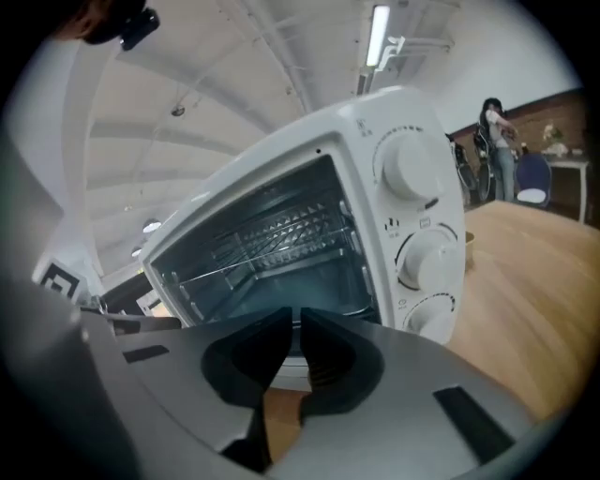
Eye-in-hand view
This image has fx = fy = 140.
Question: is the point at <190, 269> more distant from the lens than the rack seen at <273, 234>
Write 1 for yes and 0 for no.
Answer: 0

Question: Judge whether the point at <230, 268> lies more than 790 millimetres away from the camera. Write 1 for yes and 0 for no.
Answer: 0

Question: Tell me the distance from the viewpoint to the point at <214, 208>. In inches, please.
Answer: 4.4 inches

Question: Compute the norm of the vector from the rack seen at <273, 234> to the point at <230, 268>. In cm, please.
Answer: 15.1 centimetres

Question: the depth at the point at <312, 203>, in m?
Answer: 0.326 metres

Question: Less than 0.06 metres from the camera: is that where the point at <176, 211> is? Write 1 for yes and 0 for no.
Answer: 0

